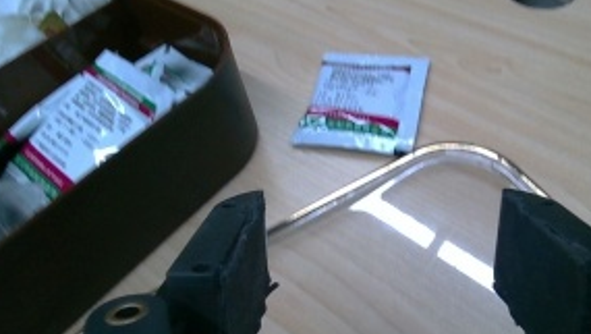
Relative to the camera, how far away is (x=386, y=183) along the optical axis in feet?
0.78

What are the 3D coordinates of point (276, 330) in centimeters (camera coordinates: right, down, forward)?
(-0.8, 7.3, 19.9)

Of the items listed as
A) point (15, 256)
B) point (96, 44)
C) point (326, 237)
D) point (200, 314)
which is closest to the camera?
point (200, 314)

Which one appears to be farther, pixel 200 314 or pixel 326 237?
pixel 326 237

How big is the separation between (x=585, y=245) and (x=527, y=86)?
8.84 inches

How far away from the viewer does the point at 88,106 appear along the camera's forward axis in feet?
0.76

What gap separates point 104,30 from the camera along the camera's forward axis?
299 mm

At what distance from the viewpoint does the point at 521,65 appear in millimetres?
275

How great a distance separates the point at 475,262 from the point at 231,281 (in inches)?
6.34

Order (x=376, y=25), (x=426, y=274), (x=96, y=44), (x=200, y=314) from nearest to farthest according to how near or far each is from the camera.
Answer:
(x=200, y=314)
(x=426, y=274)
(x=96, y=44)
(x=376, y=25)

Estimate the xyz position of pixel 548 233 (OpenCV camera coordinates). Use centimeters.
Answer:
(4.4, 1.2, 7.4)

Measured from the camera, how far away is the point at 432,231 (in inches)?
8.46

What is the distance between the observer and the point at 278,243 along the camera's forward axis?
227 mm

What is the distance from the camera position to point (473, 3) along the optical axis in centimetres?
32.3

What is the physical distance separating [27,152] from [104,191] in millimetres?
64

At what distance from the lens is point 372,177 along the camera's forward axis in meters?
0.24

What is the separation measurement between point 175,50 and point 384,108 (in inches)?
5.28

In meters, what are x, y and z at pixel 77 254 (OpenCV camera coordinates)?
(-0.092, 0.037, 0.201)

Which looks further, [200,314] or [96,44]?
[96,44]

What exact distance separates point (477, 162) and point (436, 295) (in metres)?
0.08

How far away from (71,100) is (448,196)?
195mm

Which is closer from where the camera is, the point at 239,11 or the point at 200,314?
the point at 200,314

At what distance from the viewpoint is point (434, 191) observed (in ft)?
0.75
